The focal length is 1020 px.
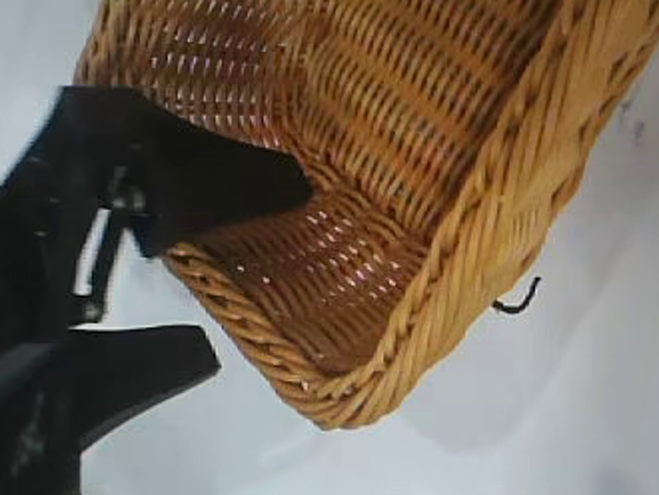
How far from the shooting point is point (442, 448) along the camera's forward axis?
39.0 cm

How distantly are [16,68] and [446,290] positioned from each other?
14.90 inches

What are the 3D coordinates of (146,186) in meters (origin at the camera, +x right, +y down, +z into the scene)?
(-0.057, -0.019, 0.328)

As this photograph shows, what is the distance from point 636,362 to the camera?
33.7cm

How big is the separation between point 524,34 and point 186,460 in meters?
0.259

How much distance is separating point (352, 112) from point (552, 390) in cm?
13.7

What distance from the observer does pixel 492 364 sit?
1.237 feet

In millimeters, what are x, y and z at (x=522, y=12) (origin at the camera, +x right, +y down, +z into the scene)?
(68, -83, 353)

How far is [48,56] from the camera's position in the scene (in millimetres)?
560

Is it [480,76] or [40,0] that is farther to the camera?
[40,0]

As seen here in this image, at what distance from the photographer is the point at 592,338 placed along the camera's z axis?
0.348 m

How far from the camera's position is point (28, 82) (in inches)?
22.65

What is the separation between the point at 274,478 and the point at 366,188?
134mm

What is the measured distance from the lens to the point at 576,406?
1.159 ft

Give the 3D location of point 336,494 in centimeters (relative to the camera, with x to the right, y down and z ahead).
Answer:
(0.4, 9.9, 42.7)

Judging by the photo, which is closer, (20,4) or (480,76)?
(480,76)

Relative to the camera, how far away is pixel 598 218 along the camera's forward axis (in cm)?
34.4

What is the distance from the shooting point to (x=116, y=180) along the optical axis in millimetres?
324

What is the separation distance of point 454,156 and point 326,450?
0.136 metres

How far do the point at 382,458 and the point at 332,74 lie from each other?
0.156 meters
